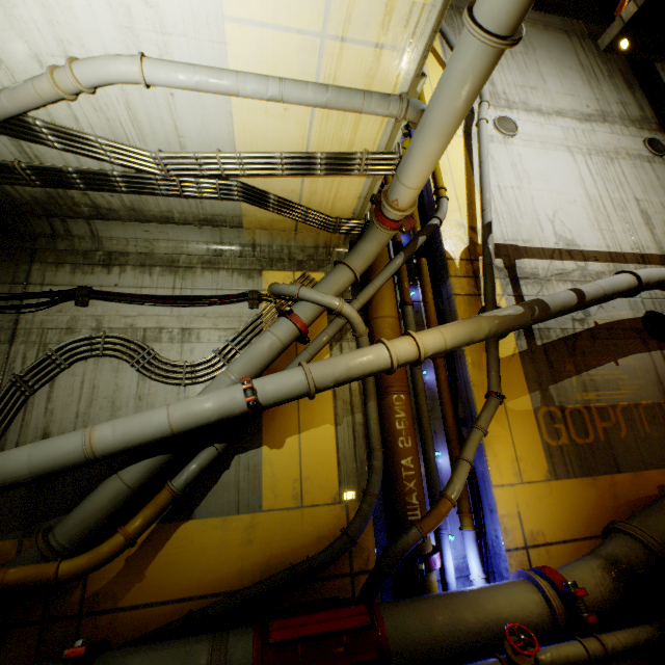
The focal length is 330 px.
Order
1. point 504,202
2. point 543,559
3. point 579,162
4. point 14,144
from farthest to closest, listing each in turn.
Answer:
point 579,162, point 504,202, point 543,559, point 14,144

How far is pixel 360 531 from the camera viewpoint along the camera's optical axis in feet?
17.7

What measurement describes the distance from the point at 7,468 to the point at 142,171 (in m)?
4.43

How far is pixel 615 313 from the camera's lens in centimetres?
839

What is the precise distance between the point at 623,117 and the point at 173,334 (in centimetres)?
1581

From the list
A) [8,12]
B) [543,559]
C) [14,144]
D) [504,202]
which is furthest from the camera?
[504,202]

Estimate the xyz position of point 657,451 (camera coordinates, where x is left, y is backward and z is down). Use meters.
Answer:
(-7.13, -7.30, 2.61)

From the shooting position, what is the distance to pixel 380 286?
694cm

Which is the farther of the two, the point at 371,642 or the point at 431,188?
the point at 431,188

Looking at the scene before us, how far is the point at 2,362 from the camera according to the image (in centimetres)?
548

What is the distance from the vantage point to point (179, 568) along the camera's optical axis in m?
5.03

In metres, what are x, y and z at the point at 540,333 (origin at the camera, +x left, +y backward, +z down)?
(-4.86, -7.75, 0.01)

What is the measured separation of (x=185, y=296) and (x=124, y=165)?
2.29m

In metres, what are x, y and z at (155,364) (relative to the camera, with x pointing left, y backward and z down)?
(3.11, -5.84, 0.56)

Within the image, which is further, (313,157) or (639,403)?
(639,403)

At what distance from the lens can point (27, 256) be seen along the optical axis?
6109mm

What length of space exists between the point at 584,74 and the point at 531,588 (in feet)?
52.2

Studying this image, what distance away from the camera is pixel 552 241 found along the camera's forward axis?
8.80 metres

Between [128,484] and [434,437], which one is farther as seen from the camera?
[434,437]

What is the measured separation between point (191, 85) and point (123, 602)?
6.89 metres

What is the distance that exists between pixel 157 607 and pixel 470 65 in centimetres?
802

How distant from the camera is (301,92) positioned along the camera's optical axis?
3.96m

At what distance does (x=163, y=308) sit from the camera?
20.6ft
